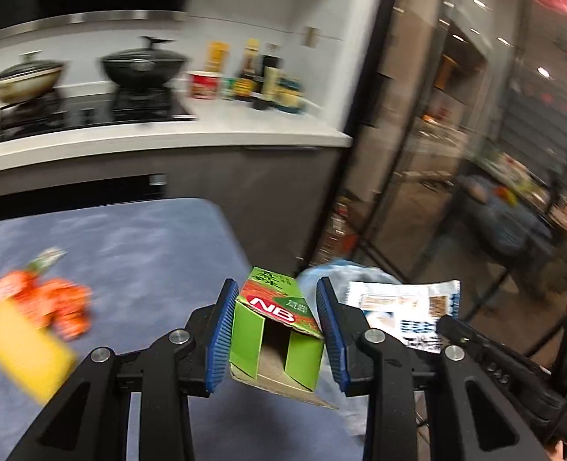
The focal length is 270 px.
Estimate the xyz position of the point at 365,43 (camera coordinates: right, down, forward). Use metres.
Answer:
(0.304, -0.668, 0.782)

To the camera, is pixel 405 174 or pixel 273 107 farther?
pixel 273 107

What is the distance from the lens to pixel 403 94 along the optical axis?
80.3 centimetres

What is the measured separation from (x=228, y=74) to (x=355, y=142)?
66.3cm

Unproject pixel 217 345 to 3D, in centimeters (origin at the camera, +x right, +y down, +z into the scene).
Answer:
(-2.1, 3.7, 8.0)

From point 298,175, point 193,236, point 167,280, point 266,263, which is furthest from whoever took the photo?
point 266,263

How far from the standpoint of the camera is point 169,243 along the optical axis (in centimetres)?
41.3

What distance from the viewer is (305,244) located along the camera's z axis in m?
1.251

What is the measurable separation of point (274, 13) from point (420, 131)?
89.8 centimetres

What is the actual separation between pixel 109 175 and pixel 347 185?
0.894 metres

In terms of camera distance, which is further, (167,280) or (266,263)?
(266,263)

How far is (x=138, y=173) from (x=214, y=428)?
63.8 cm

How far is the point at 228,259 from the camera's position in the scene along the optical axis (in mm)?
420

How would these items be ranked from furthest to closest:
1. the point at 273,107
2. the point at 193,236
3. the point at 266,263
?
the point at 266,263 → the point at 273,107 → the point at 193,236

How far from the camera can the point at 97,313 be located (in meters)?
0.278

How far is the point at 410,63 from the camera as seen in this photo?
73.9 centimetres

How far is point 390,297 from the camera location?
24.3 centimetres

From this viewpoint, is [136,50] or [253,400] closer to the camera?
[253,400]

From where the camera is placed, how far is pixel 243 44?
3.406ft

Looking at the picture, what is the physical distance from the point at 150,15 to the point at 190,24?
19.2cm

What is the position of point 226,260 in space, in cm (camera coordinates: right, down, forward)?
(-8.7, 4.7, 41.5)

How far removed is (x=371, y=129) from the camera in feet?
3.150

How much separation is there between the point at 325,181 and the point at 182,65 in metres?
0.677
